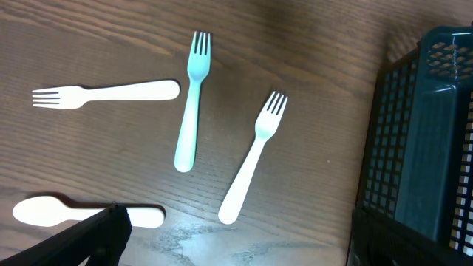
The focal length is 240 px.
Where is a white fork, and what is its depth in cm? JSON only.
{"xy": [253, 159], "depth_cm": 28.1}
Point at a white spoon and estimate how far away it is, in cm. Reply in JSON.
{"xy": [51, 210], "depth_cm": 26.6}
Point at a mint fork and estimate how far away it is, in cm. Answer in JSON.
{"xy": [191, 103], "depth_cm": 27.8}
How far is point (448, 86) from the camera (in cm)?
28.7
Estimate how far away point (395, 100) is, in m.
0.241
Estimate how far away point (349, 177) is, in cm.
28.7
